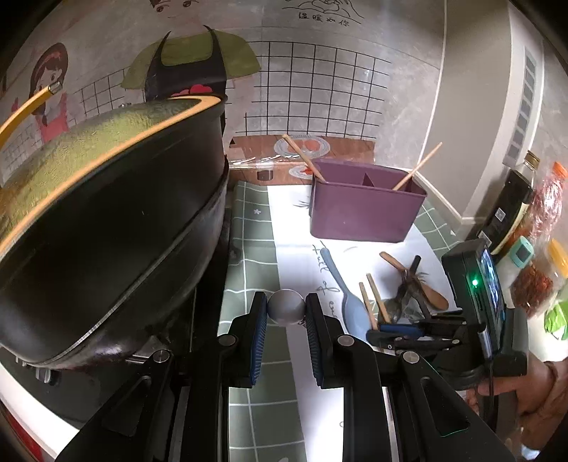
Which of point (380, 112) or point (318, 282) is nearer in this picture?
point (318, 282)

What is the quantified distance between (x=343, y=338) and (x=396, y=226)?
0.31 m

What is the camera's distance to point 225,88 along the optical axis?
316 mm

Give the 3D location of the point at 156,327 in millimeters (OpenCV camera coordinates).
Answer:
(-91, 62, 128)

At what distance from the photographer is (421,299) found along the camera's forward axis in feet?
0.91

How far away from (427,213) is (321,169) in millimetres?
268

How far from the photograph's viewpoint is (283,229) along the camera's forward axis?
36.9 centimetres

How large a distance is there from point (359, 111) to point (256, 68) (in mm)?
220

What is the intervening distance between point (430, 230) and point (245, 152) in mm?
421

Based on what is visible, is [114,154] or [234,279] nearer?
[114,154]

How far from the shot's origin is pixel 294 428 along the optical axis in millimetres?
158

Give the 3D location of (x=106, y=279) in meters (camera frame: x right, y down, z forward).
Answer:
(-0.082, 0.018, 0.074)

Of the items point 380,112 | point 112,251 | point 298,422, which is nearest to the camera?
point 112,251

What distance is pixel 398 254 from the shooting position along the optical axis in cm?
34.3

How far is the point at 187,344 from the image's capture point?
216mm

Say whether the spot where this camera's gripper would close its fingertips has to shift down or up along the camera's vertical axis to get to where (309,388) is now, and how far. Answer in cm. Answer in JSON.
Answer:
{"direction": "down", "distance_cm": 12.1}

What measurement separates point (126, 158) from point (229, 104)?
354mm

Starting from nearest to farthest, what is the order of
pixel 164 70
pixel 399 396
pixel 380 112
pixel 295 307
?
pixel 399 396 → pixel 295 307 → pixel 164 70 → pixel 380 112

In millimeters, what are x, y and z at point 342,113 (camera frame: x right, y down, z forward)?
(115, -254, 378)

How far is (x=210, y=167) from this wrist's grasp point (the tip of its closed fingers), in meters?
0.10

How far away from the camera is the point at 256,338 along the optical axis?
3.16 inches

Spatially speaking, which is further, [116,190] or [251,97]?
[251,97]

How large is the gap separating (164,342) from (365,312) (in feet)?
0.80

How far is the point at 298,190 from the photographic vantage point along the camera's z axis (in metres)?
0.46

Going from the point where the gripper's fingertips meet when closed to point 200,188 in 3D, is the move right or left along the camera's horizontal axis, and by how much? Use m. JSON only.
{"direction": "left", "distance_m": 0.054}

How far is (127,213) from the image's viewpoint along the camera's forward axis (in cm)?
7.8

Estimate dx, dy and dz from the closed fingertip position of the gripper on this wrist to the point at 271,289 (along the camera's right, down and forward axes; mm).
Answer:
(-17, 29, 149)
